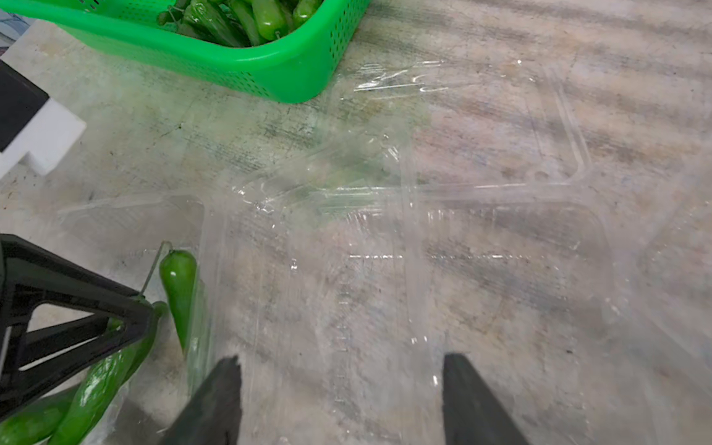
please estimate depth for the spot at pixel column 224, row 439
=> approximately 8.9 cm
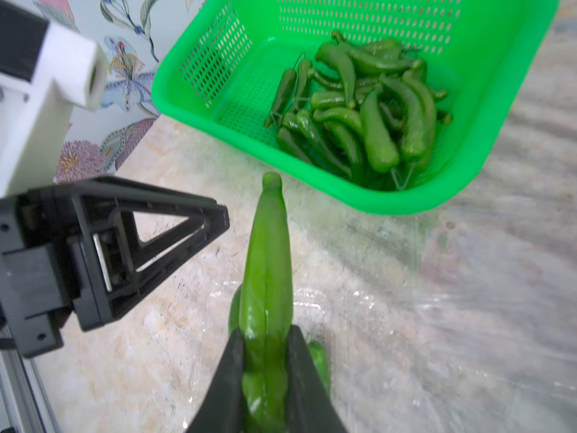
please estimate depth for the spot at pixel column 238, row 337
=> approximately 7.6 cm
